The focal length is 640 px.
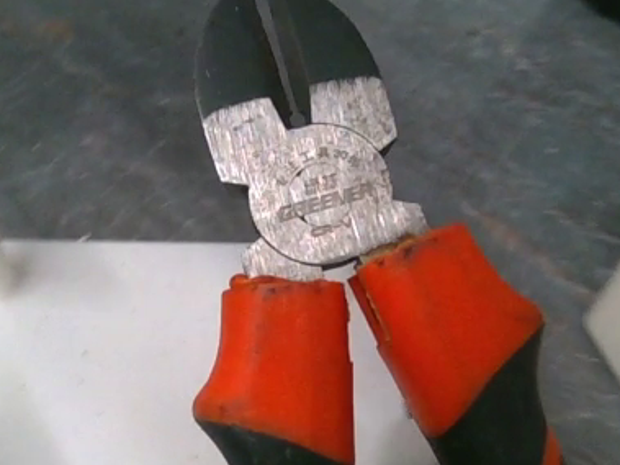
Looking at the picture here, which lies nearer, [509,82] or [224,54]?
[224,54]

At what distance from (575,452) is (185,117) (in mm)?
215

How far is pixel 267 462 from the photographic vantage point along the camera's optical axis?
0.075 m

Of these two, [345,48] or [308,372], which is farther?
[345,48]

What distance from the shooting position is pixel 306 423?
77mm

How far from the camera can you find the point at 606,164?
31.9cm

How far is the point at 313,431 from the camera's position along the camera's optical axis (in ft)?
0.253

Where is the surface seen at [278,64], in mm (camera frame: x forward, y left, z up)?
(112, 5, 29)

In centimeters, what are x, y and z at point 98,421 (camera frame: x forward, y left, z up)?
(19.2, 6.6, -5.9)

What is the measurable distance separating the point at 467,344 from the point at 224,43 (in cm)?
6.7

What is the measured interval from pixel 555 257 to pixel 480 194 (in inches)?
1.72

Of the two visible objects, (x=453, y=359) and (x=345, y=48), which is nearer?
(x=453, y=359)

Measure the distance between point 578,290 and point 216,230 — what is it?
0.153 metres

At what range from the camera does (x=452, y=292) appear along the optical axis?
8.8 centimetres

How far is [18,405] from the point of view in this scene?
0.627 feet

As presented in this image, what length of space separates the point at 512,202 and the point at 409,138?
5.7cm

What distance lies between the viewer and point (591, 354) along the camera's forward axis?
0.252m

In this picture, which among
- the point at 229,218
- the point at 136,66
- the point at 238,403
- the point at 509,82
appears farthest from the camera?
the point at 509,82

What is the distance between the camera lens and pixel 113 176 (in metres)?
0.271

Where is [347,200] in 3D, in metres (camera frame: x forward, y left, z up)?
(0.101, -0.006, 0.005)

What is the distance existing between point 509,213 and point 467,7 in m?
0.153

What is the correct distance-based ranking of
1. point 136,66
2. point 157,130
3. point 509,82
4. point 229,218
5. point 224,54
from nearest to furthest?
point 224,54
point 229,218
point 157,130
point 136,66
point 509,82

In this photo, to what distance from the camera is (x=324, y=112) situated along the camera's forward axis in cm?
10.7
